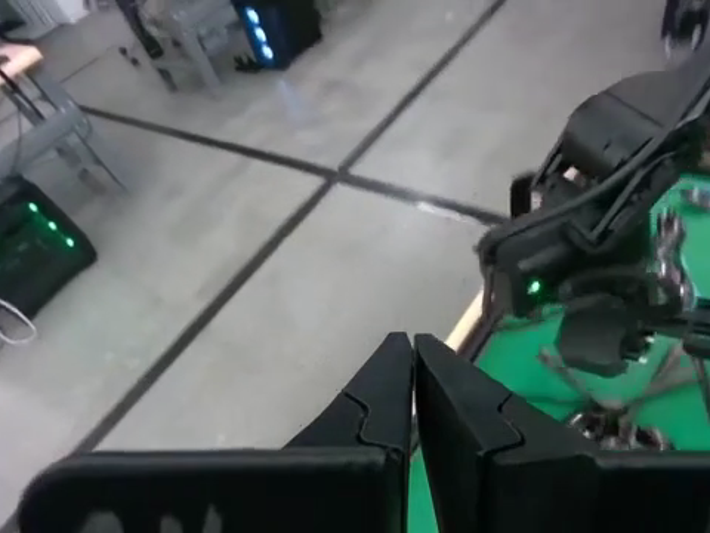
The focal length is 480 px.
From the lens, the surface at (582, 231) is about 32 cm away.
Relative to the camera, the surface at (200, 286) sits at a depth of 204 cm.
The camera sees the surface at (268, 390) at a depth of 162 cm.
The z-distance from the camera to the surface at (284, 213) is 219 cm.
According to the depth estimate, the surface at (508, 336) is 58 cm from the camera.
